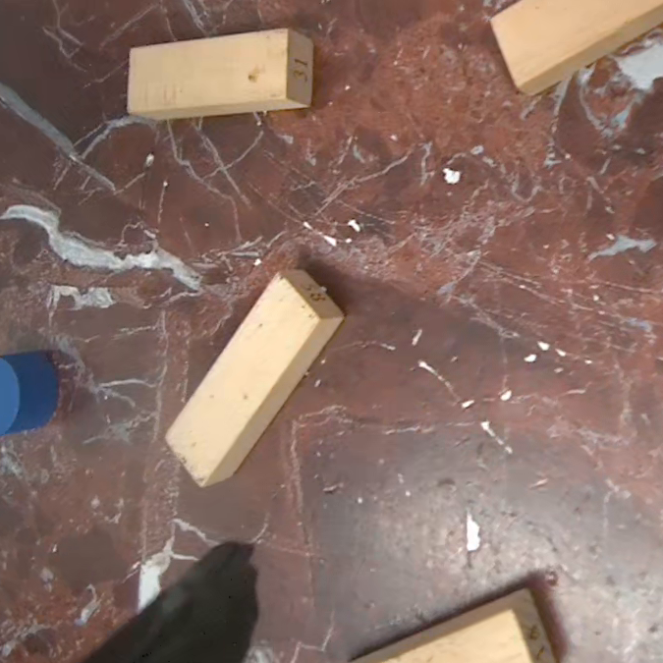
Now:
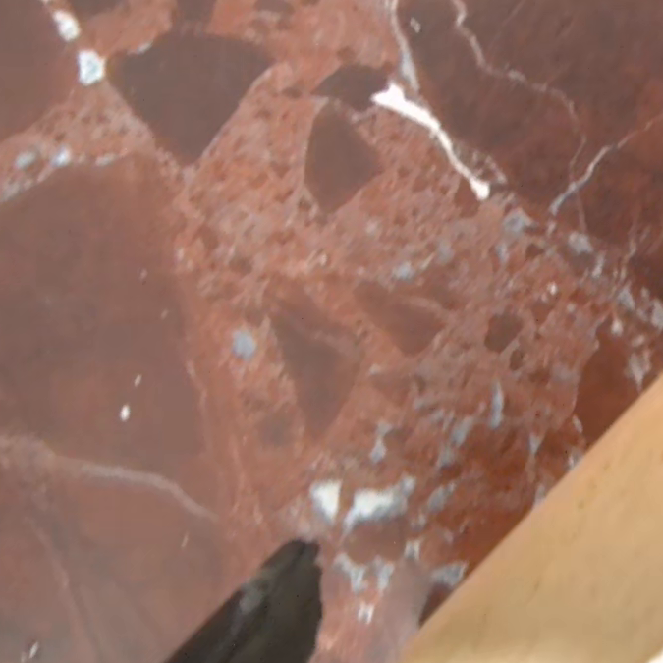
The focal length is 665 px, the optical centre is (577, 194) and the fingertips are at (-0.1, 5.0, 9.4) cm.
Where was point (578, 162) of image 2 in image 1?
out of view
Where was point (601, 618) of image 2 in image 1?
[595, 9]
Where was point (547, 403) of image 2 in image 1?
out of view
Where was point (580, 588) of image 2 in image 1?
out of view
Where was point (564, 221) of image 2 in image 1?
out of view
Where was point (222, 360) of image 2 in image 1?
out of view
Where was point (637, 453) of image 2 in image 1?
out of view
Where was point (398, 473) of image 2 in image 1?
out of view
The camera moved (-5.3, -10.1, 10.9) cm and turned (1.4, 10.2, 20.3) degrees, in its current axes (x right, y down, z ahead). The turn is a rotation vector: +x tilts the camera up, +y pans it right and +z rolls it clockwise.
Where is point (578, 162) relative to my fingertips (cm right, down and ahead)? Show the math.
In image 1: out of view, so can't triangulate
Depth by eye ≈ 11.6 cm
Right of the camera = (x - centre x) * depth / focal length = (578 - 577) * 11.6 / 665 = 0.0 cm
Down from the camera = (y - centre y) * depth / focal length = (162 - 194) * 11.6 / 665 = -0.6 cm
From the fingertips = (right, down, depth) - fingertips = (0.0, -0.6, 11.6) - (-0.1, 5.0, 9.4) = (0.1, -5.6, 2.2) cm
Would closing now pinch that exact spot? no
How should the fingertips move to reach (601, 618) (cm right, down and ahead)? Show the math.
In image 1: (595, 9)
Lens distortion: small, but non-square pixels can throw off triangulation
Depth by eye ≈ 10.0 cm
Right of the camera ≈ 0.4 cm
Down from the camera ≈ 6.0 cm
From the fingertips = (right, down, depth) - fingertips = (0.4, 6.0, 10.0) - (-0.1, 5.0, 9.4) = (0.5, 1.0, 0.6) cm
Would closing now pinch that exact spot? maybe
